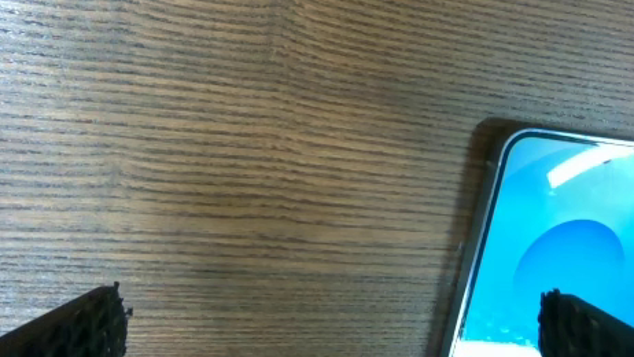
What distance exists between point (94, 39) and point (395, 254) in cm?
10.2

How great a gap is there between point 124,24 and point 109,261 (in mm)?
64

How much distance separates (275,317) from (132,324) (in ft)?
0.134

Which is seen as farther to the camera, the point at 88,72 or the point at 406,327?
the point at 406,327

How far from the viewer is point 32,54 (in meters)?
0.108

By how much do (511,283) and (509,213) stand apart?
0.081 feet

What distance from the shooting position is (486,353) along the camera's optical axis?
14.8 cm

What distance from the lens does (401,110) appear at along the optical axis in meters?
0.125

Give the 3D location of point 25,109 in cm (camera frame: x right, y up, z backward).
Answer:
(-7.1, 1.7, -11.2)

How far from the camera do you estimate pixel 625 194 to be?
135 millimetres

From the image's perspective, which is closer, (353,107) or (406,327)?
(353,107)

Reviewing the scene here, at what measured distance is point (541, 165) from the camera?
12.8 centimetres

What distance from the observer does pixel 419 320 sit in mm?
148

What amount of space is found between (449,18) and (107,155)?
3.88 inches

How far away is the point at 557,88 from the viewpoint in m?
0.131

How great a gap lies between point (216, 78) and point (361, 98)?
0.039 meters

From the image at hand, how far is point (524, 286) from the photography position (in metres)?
0.141

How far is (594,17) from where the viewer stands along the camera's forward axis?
0.126m

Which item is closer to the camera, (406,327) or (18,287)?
(18,287)

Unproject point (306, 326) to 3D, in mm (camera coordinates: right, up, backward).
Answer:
(-3, -46, -142)

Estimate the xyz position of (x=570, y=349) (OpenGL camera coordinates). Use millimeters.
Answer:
(51, -34, -88)
